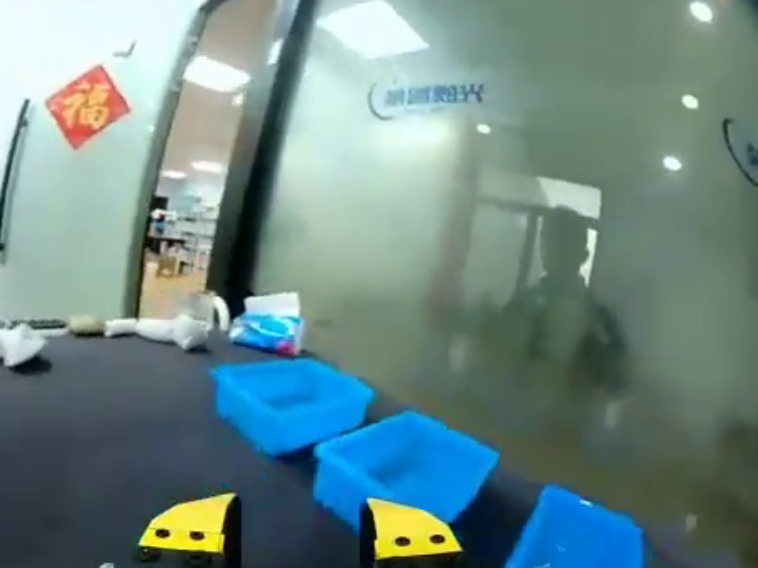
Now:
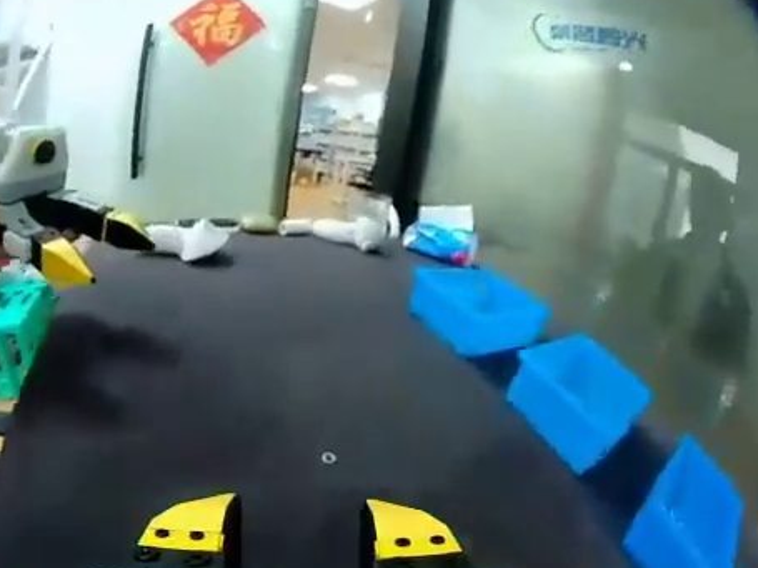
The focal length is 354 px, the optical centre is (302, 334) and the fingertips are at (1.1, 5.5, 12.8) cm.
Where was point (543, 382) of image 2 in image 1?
[349, 475]
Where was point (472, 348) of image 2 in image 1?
[278, 446]
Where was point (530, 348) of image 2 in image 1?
[334, 440]
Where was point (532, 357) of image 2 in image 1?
[332, 451]
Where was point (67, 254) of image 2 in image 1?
out of view
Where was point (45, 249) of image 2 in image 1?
out of view
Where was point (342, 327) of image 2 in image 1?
[139, 434]
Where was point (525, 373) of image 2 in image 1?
[326, 470]
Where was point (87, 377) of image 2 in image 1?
out of view
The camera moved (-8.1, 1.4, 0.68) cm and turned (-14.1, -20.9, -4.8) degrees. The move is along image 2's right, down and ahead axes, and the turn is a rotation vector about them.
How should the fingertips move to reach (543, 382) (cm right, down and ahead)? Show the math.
Same point in image 1: (349, 475)
Lens distortion: too large to triangulate
Depth by eye ≈ 24.3 cm
Right of the camera ≈ 20.1 cm
Down from the camera ≈ 4.0 cm
Offset = (right, down, depth) - fingertips = (20.1, 4.0, 24.3) - (1.1, 5.5, 12.8) = (19.0, -1.5, 11.5) cm
Is that point where the fingertips would close? no
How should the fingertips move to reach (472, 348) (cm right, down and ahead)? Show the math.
Same point in image 1: (278, 446)
Lens distortion: too large to triangulate
Depth by eye ≈ 33.6 cm
Right of the camera ≈ 17.5 cm
Down from the camera ≈ 1.5 cm
Offset = (right, down, depth) - fingertips = (17.5, 1.5, 33.6) - (1.1, 5.5, 12.8) = (16.4, -4.0, 20.8) cm
Is that point where the fingertips would close? no
